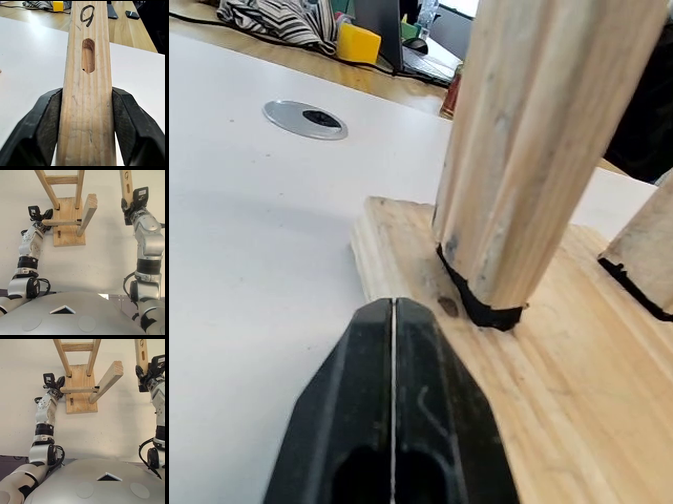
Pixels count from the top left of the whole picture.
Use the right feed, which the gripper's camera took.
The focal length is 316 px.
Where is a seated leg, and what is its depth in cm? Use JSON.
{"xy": [534, 136], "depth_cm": 8.2}
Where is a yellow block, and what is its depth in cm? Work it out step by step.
Pixel: (360, 43)
Endpoints: (339, 40), (380, 48)
Apparent size = √((380 − 339)² + (48 − 40)²) = 42 px
True size ≈ 6.6 cm
Depth = focal length × true size ÷ apparent size = 316 × 6.6 ÷ 42 = 49.7 cm
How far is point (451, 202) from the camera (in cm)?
11.3
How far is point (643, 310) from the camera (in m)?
0.149
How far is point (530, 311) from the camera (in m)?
0.126
